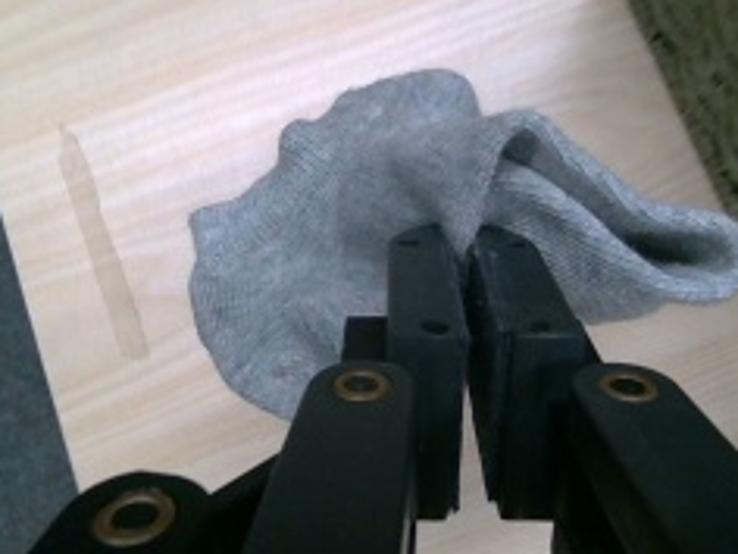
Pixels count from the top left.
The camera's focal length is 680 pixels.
lens-to-point <708, 486> distance:
59 millimetres
point <498, 4> distance to camera:
242 millimetres
distance camera to point <498, 201>:
133 millimetres
point <561, 4> distance from point <192, 458>:
203 millimetres
camera proximity point <636, 474> vs point <192, 458>:
point <636, 474>
